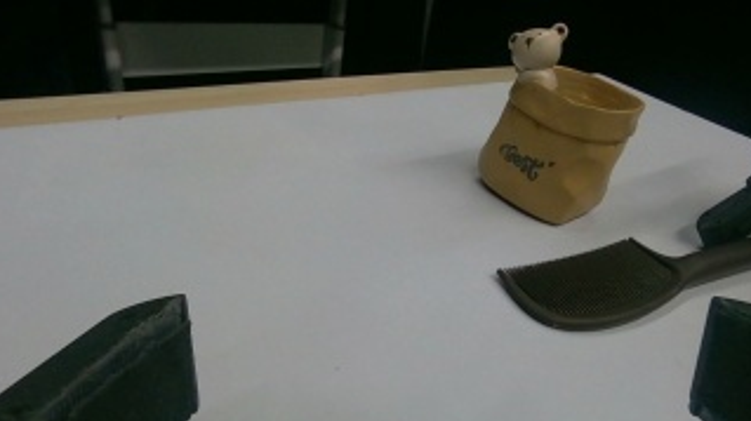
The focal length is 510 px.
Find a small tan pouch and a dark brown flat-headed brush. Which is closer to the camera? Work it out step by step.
Small tan pouch: at (552, 151), depth ≈ 30.0 cm
Dark brown flat-headed brush: at (589, 290), depth ≈ 26.9 cm
Depths: 26.9 < 30.0
Closer: dark brown flat-headed brush
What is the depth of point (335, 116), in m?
0.40
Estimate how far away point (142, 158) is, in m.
0.30
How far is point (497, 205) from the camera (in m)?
0.33
